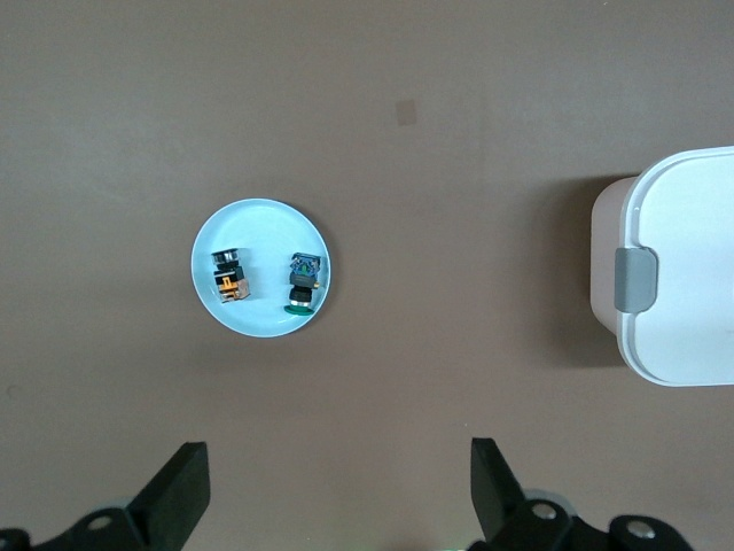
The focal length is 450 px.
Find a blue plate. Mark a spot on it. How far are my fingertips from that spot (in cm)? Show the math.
Where the fingertips would meet: pixel (342, 448), depth ≈ 16.4 cm
Blue plate: pixel (264, 229), depth ≈ 58.8 cm
Ahead = object depth − fingertip depth = 58.8 − 16.4 = 42.4 cm
Right of the fingertips ≈ -13.0 cm
Down from the fingertips ≈ -13.0 cm
Straight-line distance = √(ahead² + right² + down²) = √(42.4² + (-13.0)² + (-13.0)²) = 46.2 cm
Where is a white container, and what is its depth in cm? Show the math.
Location: (663, 223)
Edge pixels: (662, 161), (662, 383)
Apparent span = 383 − 161 = 222 px
True span ≈ 22.4 cm
Distance = focal length × true span ÷ apparent span = 450 × 22.4 ÷ 222 = 45.4 cm
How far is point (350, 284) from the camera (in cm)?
60.0
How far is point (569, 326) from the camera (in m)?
0.599
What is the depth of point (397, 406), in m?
0.633
